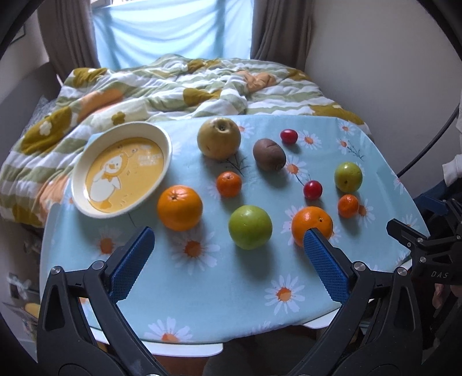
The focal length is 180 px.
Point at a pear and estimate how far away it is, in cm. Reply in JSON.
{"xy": [218, 138], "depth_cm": 26.1}
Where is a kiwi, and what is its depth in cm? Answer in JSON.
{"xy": [269, 154], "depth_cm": 26.9}
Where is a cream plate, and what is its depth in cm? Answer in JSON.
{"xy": [166, 138], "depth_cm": 27.7}
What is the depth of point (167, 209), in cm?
19.6
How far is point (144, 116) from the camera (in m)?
0.648
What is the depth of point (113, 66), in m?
1.081
